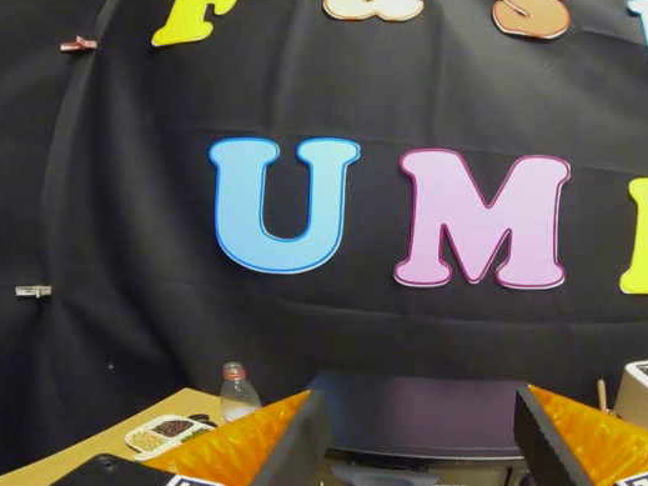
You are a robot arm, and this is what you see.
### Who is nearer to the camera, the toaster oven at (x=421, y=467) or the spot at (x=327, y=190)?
toaster oven at (x=421, y=467)

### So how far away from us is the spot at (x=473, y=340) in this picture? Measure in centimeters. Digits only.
77.4

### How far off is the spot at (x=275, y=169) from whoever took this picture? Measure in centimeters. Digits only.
85.0

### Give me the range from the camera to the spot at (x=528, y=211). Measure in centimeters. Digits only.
75.4

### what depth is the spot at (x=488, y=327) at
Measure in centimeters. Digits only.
76.9

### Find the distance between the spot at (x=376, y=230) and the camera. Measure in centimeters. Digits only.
81.2

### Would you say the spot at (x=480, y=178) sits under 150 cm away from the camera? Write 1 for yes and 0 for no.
1

